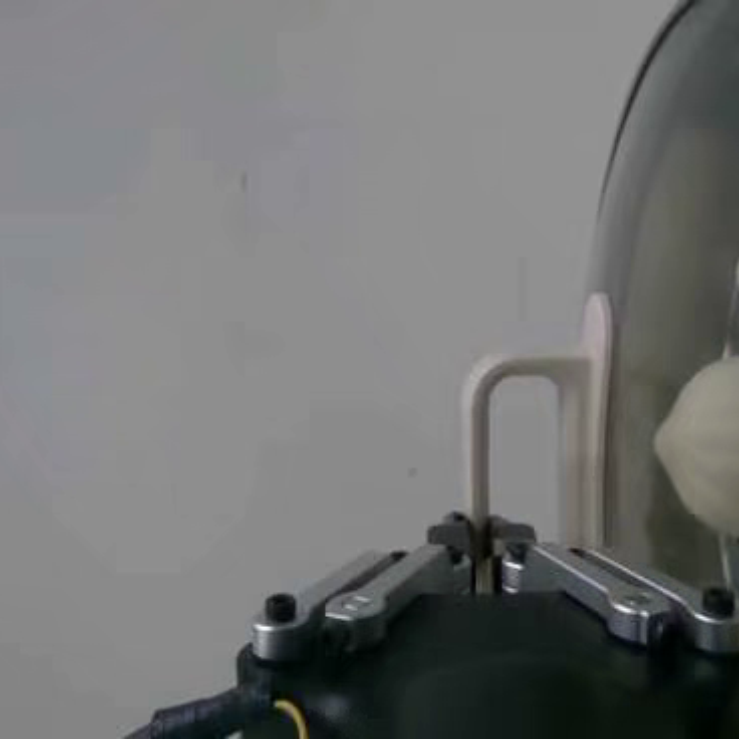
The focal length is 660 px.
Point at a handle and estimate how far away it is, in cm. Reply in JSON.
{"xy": [573, 368], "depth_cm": 24.3}
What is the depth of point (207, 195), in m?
0.511
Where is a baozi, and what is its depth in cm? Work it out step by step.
Position in the image: (729, 442)
Edges: (731, 358), (731, 533)
Size in pixels = 533 - 358 = 175 px
Physical size ~ 7.2 cm
Distance from the camera = focal length * physical size / size in pixels = 660 * 7.2 / 175 = 27.2 cm
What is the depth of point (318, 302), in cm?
52.0
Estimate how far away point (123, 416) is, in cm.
52.7
